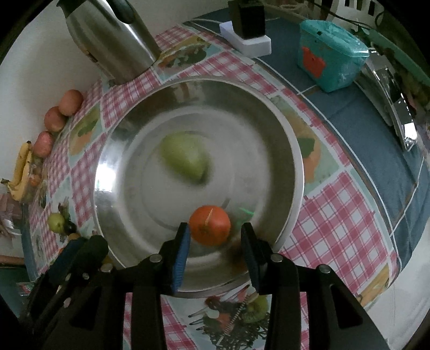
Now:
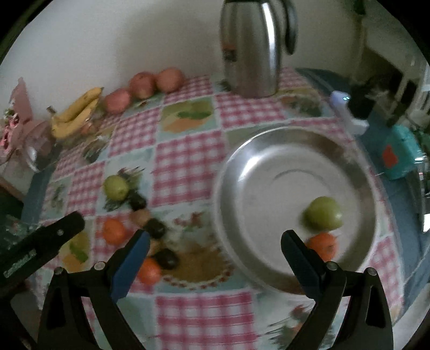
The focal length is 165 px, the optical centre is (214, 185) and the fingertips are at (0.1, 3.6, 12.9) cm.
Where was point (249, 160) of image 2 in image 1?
[120, 153]
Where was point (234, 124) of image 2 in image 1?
[114, 119]
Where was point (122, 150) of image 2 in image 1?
[55, 187]
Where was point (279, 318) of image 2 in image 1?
[195, 309]
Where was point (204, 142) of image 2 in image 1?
[95, 151]
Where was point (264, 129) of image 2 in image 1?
[125, 114]
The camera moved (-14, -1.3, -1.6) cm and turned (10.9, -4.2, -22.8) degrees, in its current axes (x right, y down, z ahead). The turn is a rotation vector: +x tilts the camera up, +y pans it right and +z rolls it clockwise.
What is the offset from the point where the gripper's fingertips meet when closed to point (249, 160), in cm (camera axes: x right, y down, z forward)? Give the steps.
Same point in image 1: (120, 153)
Lens distortion: too large to triangulate
Depth by eye ≈ 22.2 cm
Right of the camera ≈ 4.9 cm
Down from the camera ≈ -3.4 cm
Offset = (right, down, depth) - fingertips = (4.9, -3.4, 22.2) - (0.1, 3.6, 12.9) = (4.8, -7.0, 9.3) cm
Between the fingers? no
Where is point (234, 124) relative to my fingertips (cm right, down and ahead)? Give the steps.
Same point in image 1: (114, 119)
Lens distortion: too large to triangulate
Depth by eye ≈ 27.2 cm
Right of the camera ≈ 3.6 cm
Down from the camera ≈ -10.5 cm
Offset = (right, down, depth) - fingertips = (3.6, -10.5, 27.2) - (0.1, 3.6, 12.9) = (3.5, -14.1, 14.3) cm
Between the fingers? no
